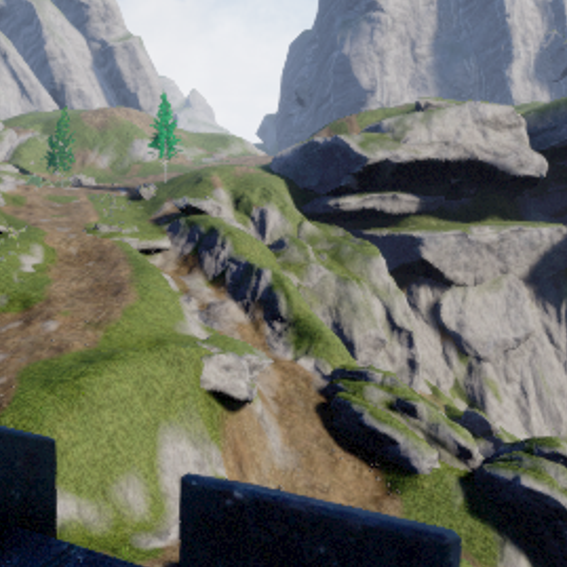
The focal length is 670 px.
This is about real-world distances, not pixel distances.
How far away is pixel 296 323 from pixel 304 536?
4665cm

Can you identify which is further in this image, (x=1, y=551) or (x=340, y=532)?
(x=1, y=551)

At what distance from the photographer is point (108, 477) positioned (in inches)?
1228

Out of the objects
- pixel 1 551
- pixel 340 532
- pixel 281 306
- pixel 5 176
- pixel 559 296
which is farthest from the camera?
pixel 559 296

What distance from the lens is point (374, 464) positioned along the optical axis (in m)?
40.5

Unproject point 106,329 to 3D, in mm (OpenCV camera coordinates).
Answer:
(-10807, 2831, 39975)

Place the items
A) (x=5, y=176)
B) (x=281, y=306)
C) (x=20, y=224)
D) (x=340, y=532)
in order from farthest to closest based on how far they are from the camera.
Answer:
(x=5, y=176), (x=20, y=224), (x=281, y=306), (x=340, y=532)

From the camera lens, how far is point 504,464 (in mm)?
38876

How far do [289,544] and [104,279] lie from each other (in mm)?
45795

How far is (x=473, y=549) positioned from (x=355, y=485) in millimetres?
6045

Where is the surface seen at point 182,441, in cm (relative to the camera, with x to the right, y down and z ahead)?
(-536, 801, 3494)

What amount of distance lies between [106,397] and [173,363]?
4518 mm

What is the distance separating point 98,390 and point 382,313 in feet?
117

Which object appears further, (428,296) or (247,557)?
(428,296)

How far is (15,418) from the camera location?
30557 millimetres

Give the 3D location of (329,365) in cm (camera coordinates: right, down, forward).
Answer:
(261, 529, 4700)

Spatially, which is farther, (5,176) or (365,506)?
(5,176)

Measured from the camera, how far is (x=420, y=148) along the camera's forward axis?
241ft

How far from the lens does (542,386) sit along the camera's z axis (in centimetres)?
7284

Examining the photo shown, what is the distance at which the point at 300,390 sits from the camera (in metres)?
44.7

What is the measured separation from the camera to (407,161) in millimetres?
72974

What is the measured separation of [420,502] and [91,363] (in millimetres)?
18490

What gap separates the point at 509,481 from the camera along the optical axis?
125 ft
